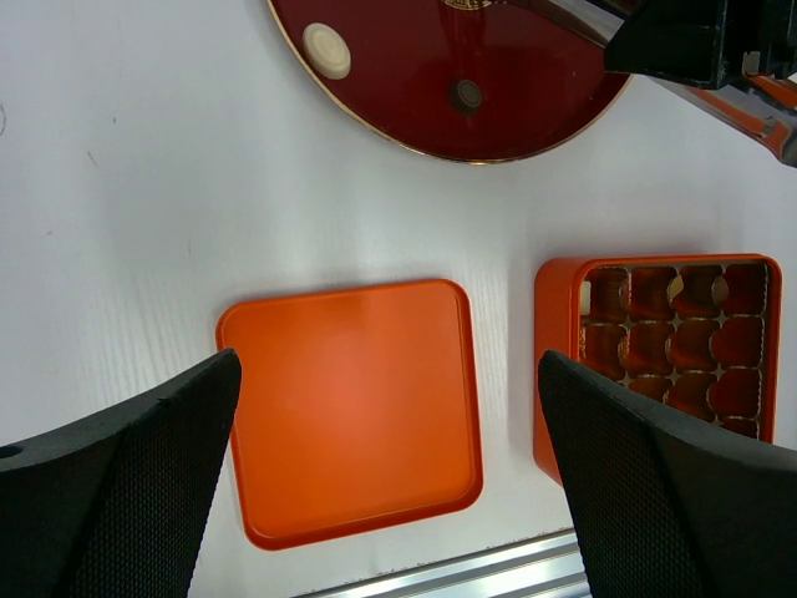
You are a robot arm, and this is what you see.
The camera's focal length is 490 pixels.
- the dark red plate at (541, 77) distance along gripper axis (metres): 0.29
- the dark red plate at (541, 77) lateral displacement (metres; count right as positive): 0.11
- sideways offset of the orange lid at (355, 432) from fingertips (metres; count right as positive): -0.03
